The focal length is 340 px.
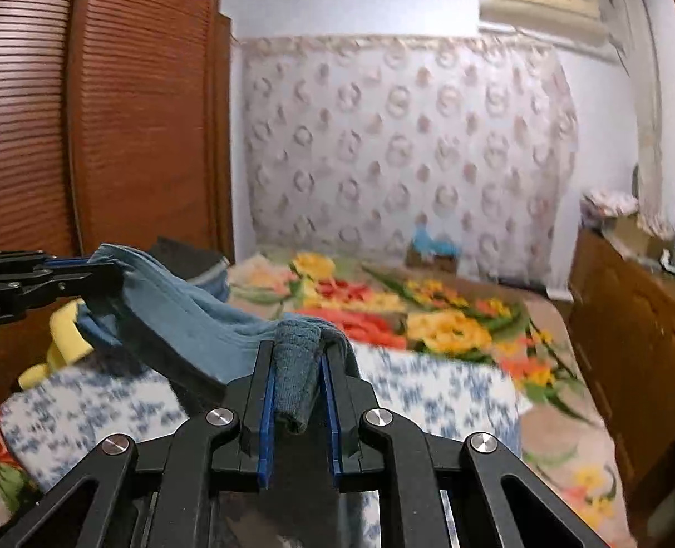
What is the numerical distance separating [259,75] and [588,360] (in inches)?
104.68

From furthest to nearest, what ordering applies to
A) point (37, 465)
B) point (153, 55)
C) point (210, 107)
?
point (210, 107)
point (153, 55)
point (37, 465)

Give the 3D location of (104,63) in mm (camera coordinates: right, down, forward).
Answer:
(-676, -637, 714)

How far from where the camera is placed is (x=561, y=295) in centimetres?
183.1

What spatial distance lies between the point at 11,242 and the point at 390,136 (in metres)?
1.967

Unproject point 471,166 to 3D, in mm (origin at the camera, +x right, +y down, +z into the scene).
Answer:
(819, -636, 1903)

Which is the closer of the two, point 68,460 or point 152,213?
point 68,460

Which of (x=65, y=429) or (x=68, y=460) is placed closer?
(x=68, y=460)

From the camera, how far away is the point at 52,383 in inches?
15.78

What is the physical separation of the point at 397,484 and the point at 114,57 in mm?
1197

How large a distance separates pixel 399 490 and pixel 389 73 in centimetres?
219.4

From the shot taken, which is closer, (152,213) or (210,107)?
(152,213)

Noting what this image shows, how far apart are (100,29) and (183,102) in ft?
1.544

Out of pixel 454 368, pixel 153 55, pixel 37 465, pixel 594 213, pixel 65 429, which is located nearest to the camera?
pixel 37 465

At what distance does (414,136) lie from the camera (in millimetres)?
1940

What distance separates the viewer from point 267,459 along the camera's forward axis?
0.068 meters

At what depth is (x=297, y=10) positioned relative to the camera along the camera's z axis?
1.796 meters

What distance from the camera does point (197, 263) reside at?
23.56 inches

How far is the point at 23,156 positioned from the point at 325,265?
129.4 centimetres

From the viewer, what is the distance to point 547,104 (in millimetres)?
1599

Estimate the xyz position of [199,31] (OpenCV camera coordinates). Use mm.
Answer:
(-526, -981, 1057)

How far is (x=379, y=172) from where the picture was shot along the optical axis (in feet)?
6.825

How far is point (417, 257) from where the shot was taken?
2.014 m
